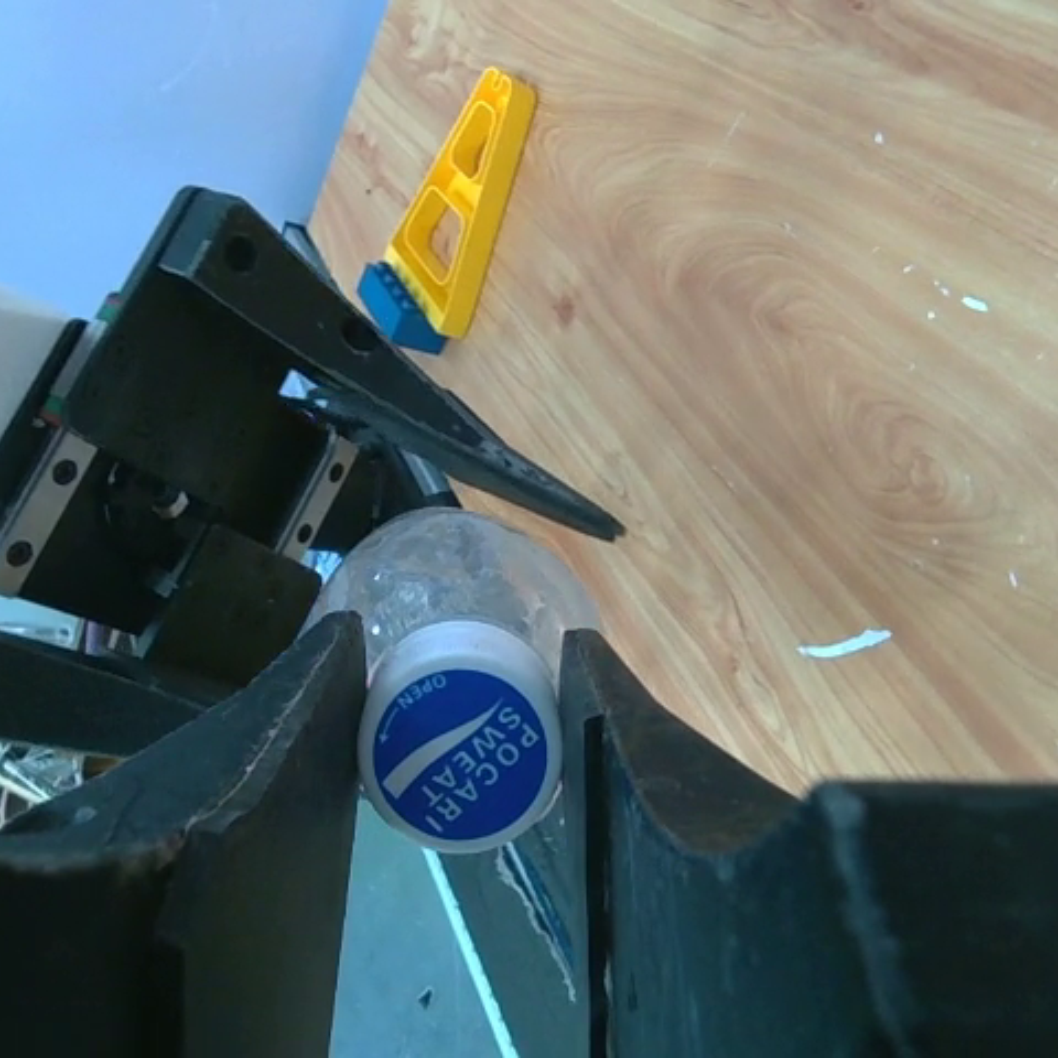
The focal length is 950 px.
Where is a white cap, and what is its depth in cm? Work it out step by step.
Location: (461, 732)
Endpoints: (460, 620), (460, 851)
Span in the image = 851 - 620 = 231 px
Physical span ≈ 3.3 cm
Depth = focal length · physical span / span in the image = 950 · 3.3 / 231 = 13.6 cm
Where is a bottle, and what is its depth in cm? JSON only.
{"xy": [468, 600], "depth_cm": 14.6}
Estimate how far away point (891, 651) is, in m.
0.277
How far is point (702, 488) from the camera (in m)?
0.347
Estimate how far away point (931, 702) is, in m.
0.264
